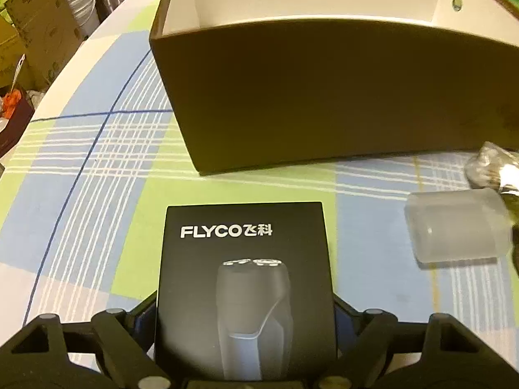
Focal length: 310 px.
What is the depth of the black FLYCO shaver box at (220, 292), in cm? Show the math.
True size ≈ 7.5 cm
Edges: (157, 294), (331, 290)
Size in the image = √((331 − 157)² + (294 − 290)²) = 174 px
Depth = focal length × true size / size in the image = 310 × 7.5 / 174 = 13.4 cm
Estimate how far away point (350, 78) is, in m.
0.156
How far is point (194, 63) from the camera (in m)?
0.142
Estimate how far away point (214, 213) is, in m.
0.144
